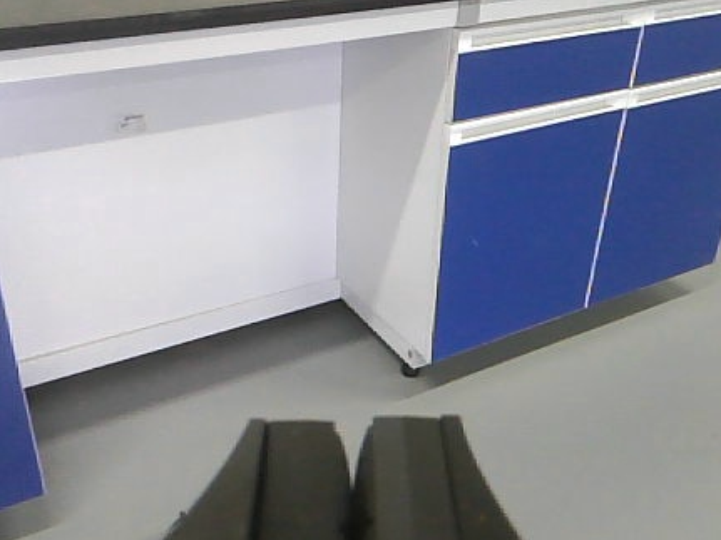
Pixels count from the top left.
Operator: Give me the depth of pixel 504,331. (in feet)
Robot: 5.2
Operator: in the picture how much farther away pixel 183,308 is than pixel 489,62
(in feet)
Robot: 1.1
Operator: camera to pixel 517,89 distance pls
(in feet)
Robot: 4.4
Operator: Where along the depth axis is pixel 532,199, counting from the camera (feet)?
Robot: 4.8
